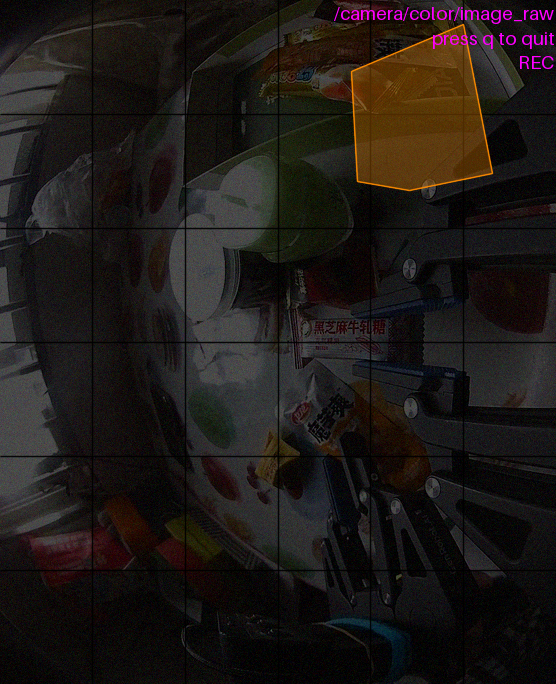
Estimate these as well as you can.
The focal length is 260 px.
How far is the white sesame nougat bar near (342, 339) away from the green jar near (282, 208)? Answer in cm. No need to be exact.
approx. 6 centimetres
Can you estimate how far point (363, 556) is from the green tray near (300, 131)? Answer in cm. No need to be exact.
approx. 26 centimetres
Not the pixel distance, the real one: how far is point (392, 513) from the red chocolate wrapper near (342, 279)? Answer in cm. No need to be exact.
approx. 13 centimetres
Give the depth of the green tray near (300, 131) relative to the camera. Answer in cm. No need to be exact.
approx. 11 centimetres
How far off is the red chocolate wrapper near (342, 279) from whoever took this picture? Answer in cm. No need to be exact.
approx. 15 centimetres
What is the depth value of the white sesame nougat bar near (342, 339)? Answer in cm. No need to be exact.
approx. 12 centimetres
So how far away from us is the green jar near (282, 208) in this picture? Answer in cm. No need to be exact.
approx. 10 centimetres
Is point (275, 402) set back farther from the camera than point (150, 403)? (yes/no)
no
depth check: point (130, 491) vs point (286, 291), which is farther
point (130, 491)
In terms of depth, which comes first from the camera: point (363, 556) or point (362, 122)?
point (362, 122)
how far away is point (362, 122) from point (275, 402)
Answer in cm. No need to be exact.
approx. 22 centimetres
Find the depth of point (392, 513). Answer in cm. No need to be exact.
approx. 10 centimetres
